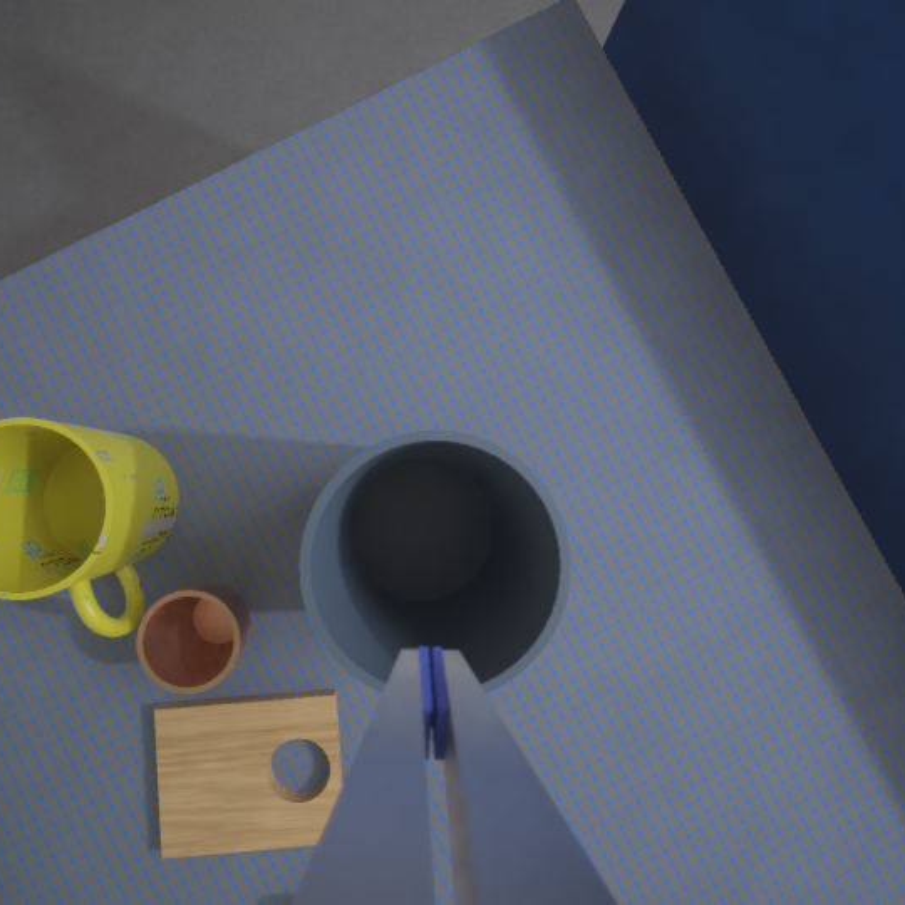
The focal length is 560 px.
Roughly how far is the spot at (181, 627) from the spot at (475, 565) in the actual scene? about 189 millimetres
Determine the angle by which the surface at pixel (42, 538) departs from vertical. about 2 degrees
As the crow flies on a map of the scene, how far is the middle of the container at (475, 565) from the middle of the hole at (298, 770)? about 169 millimetres
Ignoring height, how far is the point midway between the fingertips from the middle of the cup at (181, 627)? about 133 millimetres
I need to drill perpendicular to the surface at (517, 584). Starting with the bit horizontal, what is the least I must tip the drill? about 1 degree
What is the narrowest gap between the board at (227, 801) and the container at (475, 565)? about 67 millimetres
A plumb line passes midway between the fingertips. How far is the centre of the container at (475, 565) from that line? about 9 millimetres
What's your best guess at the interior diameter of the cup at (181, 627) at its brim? about 50 millimetres
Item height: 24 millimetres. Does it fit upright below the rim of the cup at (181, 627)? yes
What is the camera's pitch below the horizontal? about 84 degrees
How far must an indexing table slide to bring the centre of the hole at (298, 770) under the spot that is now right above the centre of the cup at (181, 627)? about 108 millimetres
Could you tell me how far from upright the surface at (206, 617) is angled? about 90 degrees
